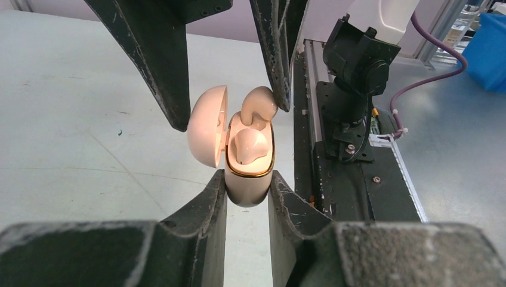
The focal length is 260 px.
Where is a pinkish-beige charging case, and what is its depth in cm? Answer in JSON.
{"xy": [211, 140], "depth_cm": 10.1}
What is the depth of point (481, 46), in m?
0.568
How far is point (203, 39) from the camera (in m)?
0.612
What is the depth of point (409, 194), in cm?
33.5
